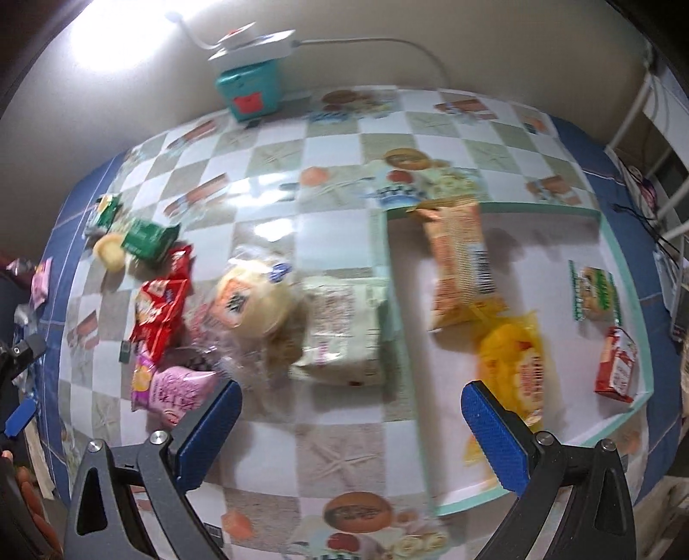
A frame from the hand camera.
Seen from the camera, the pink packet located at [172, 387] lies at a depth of 154 mm.
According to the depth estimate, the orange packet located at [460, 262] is 171 mm from the camera.
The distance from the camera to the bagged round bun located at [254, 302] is 169 mm.
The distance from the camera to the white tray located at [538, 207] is 202 mm.
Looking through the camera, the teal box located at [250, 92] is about 257 mm away.
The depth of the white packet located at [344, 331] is 182 mm.
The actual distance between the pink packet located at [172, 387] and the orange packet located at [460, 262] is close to 225 mm.
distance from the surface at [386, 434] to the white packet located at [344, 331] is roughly 82 mm
